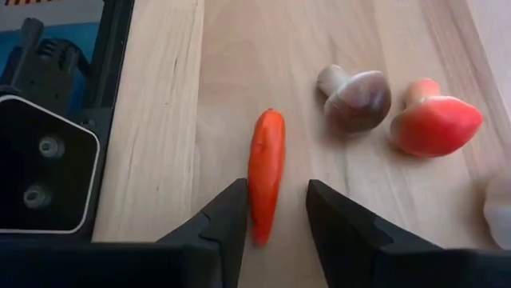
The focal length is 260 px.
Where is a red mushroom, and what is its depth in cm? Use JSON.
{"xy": [435, 123], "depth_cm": 8.9}
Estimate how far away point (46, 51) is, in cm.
11.0
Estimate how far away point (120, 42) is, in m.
0.13
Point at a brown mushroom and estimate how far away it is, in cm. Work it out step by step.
Position in the image: (355, 99)
Edge pixels: (326, 99), (390, 99)
Size in the image = 390 - 326 = 64 px
Real size ≈ 2.3 cm
Depth = focal length * real size / size in the image = 260 * 2.3 / 64 = 9.3 cm
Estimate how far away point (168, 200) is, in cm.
10.4
